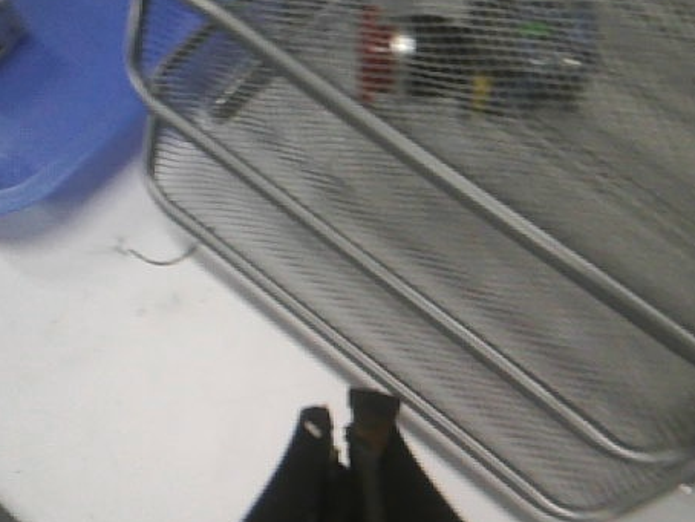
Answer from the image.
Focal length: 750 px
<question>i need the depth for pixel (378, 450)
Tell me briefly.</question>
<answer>About 0.095 m from the camera.</answer>
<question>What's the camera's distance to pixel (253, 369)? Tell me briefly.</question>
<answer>0.332 m from the camera.</answer>
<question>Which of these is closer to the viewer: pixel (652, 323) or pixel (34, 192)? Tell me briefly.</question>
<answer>Pixel (652, 323).</answer>
